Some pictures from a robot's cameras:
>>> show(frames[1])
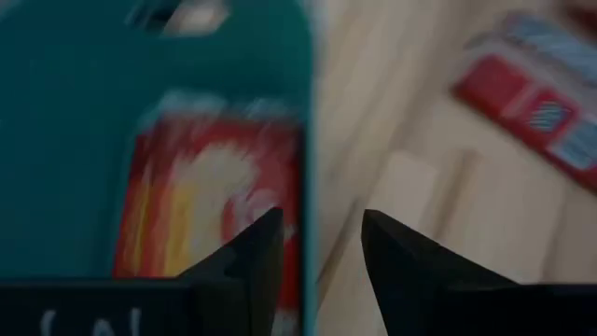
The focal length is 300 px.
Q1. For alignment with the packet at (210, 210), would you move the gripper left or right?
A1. For the packet at (210, 210), it's left.

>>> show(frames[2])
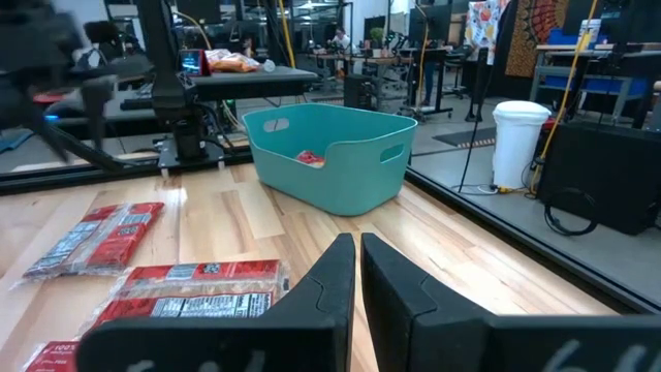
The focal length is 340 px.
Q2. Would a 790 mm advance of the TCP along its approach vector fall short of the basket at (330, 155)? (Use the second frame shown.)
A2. no

